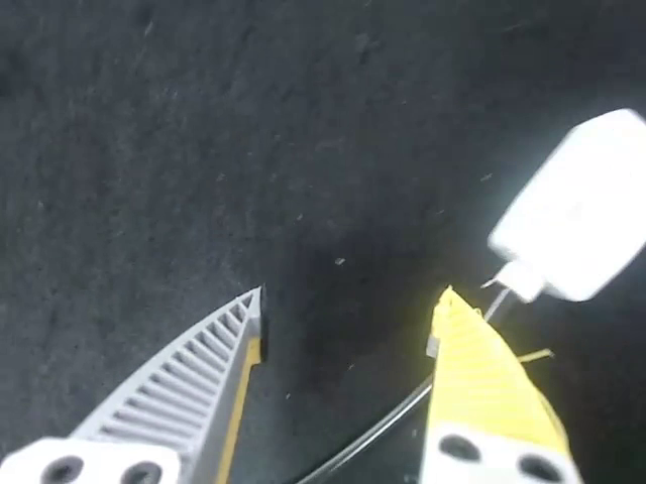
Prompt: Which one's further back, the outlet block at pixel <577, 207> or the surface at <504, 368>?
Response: The outlet block at pixel <577, 207>.

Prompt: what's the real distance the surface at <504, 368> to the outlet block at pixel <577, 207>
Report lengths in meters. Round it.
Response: 0.06 meters.

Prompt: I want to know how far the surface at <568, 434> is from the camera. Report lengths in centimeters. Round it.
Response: 14 centimeters.

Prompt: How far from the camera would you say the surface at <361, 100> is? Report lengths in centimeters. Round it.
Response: 14 centimeters.

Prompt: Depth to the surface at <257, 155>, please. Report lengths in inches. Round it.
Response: 6 inches.

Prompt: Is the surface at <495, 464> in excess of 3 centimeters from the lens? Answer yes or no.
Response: Yes.

